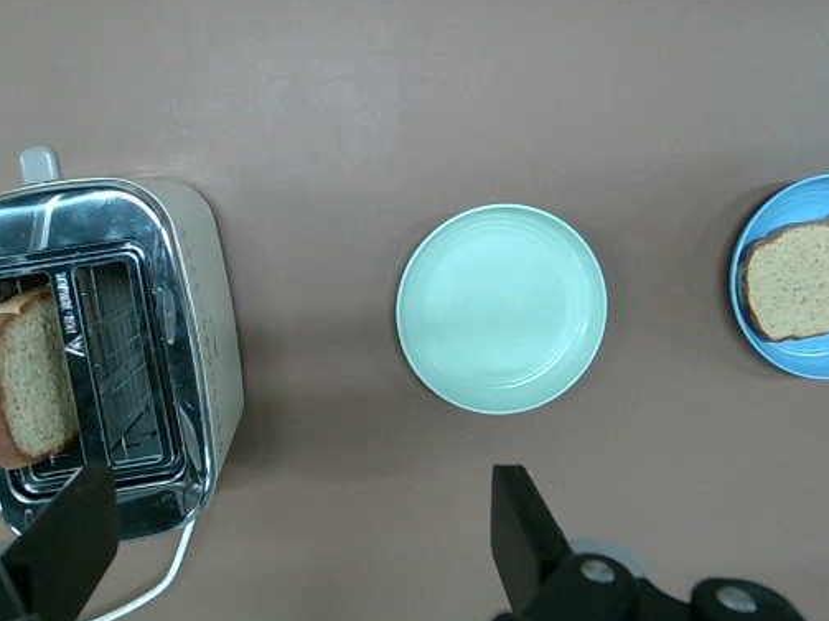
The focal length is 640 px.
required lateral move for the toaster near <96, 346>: left
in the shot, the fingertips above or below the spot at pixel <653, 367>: below
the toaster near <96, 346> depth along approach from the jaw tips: 26.3cm
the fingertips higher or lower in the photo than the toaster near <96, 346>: lower
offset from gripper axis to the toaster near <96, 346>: left: 15.9cm and down: 3.5cm
